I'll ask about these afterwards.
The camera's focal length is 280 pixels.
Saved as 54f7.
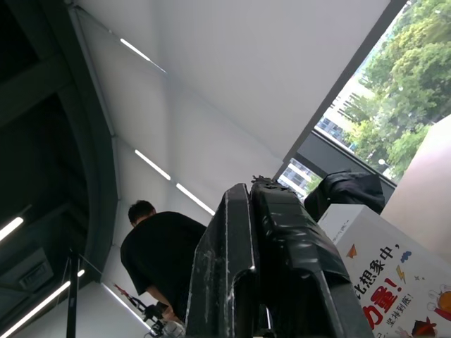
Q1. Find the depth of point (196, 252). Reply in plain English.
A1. Maybe 6.7 centimetres.

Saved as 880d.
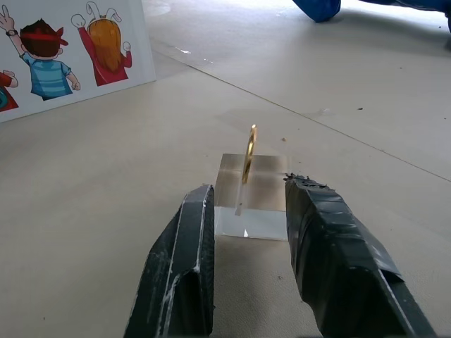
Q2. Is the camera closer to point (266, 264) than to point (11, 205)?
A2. Yep

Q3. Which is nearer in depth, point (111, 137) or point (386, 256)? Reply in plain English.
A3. I'd say point (386, 256).

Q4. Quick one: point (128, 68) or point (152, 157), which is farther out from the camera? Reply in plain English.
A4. Point (128, 68) is further away.

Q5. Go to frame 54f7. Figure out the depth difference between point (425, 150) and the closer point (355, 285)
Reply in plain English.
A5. 37.0 centimetres.

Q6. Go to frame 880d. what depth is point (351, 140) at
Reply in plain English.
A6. 15.7 centimetres, roughly.

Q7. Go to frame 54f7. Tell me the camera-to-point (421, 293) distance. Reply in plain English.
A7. Depth: 24.2 centimetres.

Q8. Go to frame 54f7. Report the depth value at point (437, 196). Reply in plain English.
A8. Roughly 45.3 centimetres.

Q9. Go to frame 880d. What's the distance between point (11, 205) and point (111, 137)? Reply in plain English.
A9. Estimated: 6.0 centimetres.

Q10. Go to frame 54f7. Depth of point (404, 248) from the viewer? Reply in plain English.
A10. About 25.0 centimetres from the camera.

